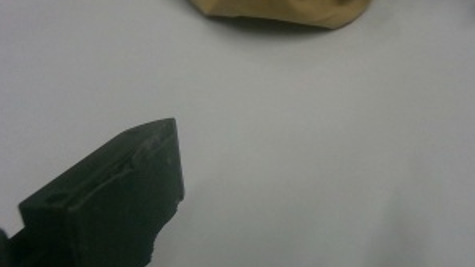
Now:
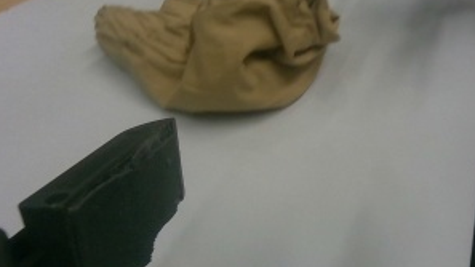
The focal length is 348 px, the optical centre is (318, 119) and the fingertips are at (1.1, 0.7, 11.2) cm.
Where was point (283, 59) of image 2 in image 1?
out of view
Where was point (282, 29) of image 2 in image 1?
out of view
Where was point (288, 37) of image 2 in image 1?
out of view
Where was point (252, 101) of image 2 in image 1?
[303, 11]
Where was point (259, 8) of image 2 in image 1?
out of view
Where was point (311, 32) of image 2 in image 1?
out of view
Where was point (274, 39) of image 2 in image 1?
out of view
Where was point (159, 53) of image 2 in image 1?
out of view
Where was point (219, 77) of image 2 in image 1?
out of view
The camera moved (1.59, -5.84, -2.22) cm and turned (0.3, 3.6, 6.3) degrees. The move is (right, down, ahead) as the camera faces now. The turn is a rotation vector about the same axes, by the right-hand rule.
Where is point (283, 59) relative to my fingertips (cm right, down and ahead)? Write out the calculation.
Match in image 1: out of view, so can't triangulate
Estimated depth ≈ 27.6 cm
Right of the camera = (x - centre x) * depth / focal length = (283 - 318) * 27.6 / 348 = -2.8 cm
Down from the camera = (y - centre y) * depth / focal length = (59 - 119) * 27.6 / 348 = -4.8 cm
From the fingertips = (right, down, depth) - fingertips = (-2.8, -4.8, 27.6) - (1.1, 0.7, 11.2) = (-3.9, -5.5, 16.4) cm
Between the fingers? no
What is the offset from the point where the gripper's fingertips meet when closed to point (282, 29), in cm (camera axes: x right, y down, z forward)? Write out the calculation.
Match in image 1: out of view, so can't triangulate
Estimated depth ≈ 25.8 cm
Right of the camera = (x - centre x) * depth / focal length = (282 - 318) * 25.8 / 348 = -2.7 cm
Down from the camera = (y - centre y) * depth / focal length = (29 - 119) * 25.8 / 348 = -6.7 cm
From the fingertips = (right, down, depth) - fingertips = (-2.7, -6.7, 25.8) - (1.1, 0.7, 11.2) = (-3.8, -7.4, 14.6) cm
Between the fingers? no
